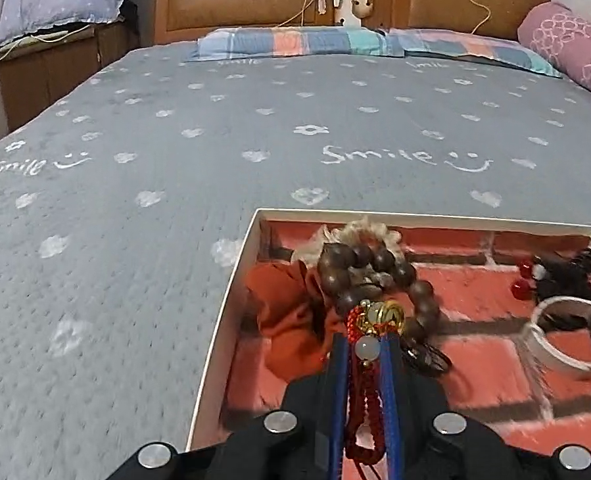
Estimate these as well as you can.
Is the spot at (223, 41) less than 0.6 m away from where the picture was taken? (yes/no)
no

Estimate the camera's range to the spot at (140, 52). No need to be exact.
The photo places the spot at (140, 52) at a depth of 1.4 m.

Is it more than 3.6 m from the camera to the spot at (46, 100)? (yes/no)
no

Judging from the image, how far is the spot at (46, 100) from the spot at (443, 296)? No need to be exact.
In the real scene, the spot at (46, 100) and the spot at (443, 296) are separated by 1.8 m, point to point.

